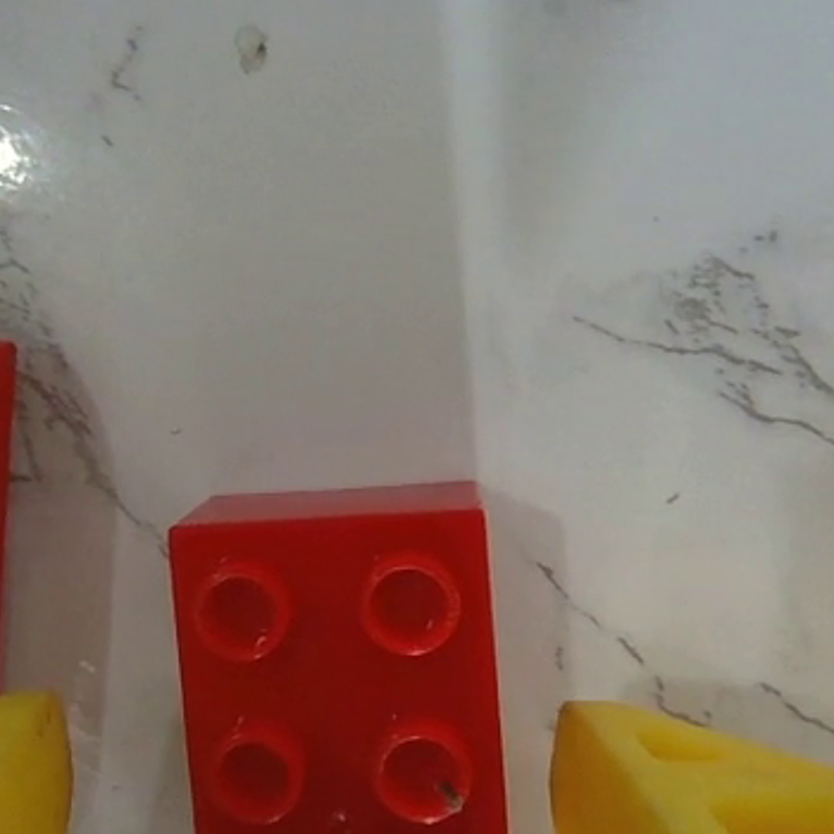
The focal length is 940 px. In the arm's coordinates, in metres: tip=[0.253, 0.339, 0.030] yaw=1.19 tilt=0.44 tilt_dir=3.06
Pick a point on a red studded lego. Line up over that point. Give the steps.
Red studded lego: pixel (344, 723)
Spot straight below the gripper: (312, 746)
Offset right in the picture ≈ 0.004 m
Offset up in the picture ≈ 0.004 m
Picture right, in the arm's axes = (cos(yaw), sin(yaw)) = (cos(1.19), sin(1.19)) = (0.372, 0.928)
Picture up, in the arm's axes = (-sin(yaw), cos(yaw)) = (-0.928, 0.372)
Move = offset right × picture right + offset up × picture up = 0.004 × (0.372, 0.928) + 0.004 × (-0.928, 0.372) = (-0.002, 0.005) m
Target = tip + move = (0.253, 0.339) + (-0.002, 0.005) = (0.251, 0.344) m
Length of the move = √((-0.002)² + 0.005²) = 0.005 m
Lined up to begin with (within 0.02 m)? 0.005 < 0.02, so yes
